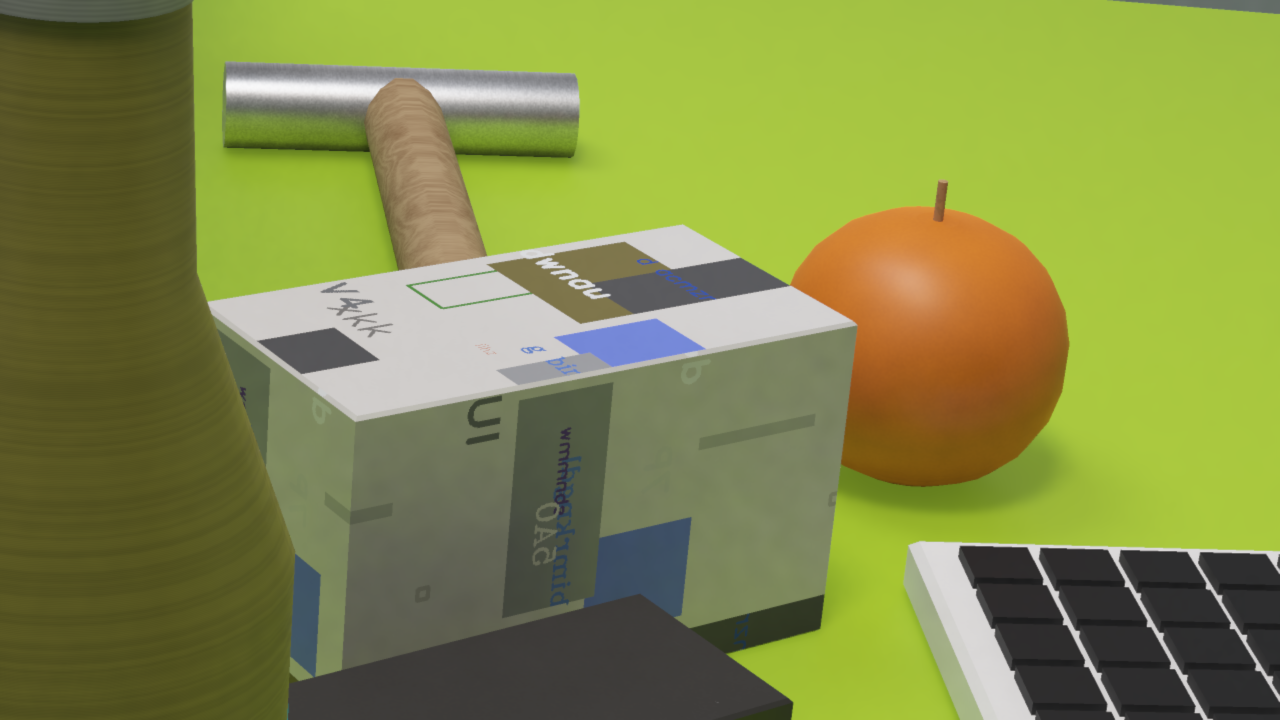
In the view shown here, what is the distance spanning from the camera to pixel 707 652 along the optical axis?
2.018 ft

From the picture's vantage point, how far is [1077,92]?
1099mm

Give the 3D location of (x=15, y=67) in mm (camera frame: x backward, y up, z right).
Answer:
(-361, 34, -73)

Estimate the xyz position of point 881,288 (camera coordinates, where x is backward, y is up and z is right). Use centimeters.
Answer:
(-74.2, 1.7, 5.8)

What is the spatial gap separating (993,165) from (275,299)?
41.5cm

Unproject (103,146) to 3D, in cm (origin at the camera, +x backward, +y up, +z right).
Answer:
(-36.5, 2.5, -6.3)

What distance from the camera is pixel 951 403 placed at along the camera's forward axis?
0.739m

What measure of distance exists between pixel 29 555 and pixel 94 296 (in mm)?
32

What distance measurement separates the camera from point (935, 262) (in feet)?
2.440

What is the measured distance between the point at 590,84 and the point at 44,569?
2.290ft

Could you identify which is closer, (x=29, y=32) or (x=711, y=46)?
(x=29, y=32)

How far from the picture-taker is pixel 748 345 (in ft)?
2.143

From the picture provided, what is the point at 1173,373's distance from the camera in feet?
2.824

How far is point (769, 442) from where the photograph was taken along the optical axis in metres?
0.667

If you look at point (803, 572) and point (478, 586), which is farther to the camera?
point (803, 572)

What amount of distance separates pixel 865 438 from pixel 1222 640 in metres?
0.112

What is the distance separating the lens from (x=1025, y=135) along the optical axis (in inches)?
41.26

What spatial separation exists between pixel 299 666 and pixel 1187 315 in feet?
1.185

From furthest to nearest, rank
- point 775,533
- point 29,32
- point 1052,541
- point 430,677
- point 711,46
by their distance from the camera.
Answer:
point 711,46
point 1052,541
point 775,533
point 430,677
point 29,32

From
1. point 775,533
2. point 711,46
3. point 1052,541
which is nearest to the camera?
point 775,533

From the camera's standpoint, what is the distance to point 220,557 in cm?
38.4

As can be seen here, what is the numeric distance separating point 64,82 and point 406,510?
0.861ft
